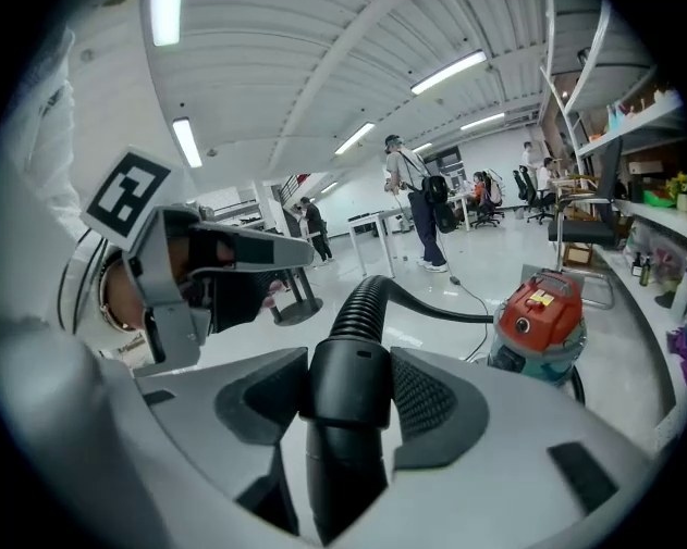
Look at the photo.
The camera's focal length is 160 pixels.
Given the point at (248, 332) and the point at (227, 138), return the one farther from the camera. The point at (227, 138).
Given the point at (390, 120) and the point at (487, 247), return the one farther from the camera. The point at (390, 120).
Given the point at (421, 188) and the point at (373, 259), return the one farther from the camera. The point at (373, 259).
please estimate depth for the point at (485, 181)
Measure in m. Roughly 2.36 m.
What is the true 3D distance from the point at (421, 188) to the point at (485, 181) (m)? Roughly 2.47 m.
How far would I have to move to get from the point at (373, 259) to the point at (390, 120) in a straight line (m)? Roughly 3.36 m.
